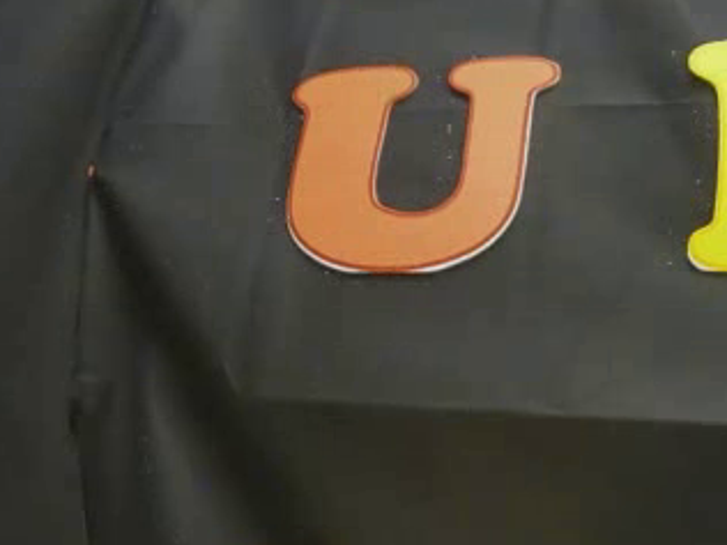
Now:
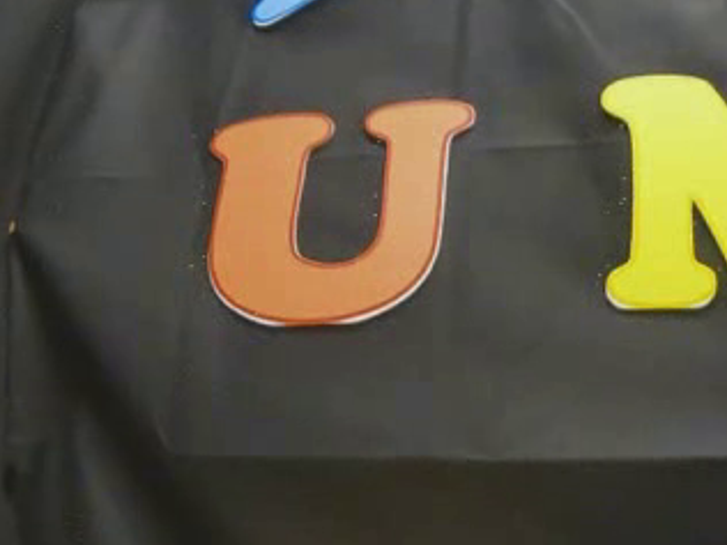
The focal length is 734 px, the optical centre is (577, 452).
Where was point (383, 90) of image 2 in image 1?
[467, 46]
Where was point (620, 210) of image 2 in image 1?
[704, 172]
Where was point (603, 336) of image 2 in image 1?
[683, 297]
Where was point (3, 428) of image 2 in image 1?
[69, 369]
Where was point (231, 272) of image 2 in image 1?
[309, 218]
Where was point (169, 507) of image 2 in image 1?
[235, 448]
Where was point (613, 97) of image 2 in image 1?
[701, 60]
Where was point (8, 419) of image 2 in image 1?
[75, 360]
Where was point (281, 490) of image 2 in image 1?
[348, 439]
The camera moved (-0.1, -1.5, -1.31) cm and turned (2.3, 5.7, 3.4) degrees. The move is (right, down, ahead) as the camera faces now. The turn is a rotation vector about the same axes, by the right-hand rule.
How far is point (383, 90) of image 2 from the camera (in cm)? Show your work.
Match in image 1: (467, 46)
Lens distortion: too large to triangulate
Depth ≈ 70.2 cm
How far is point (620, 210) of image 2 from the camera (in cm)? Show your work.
Match in image 1: (704, 172)
Lens distortion: too large to triangulate
Depth ≈ 68.5 cm
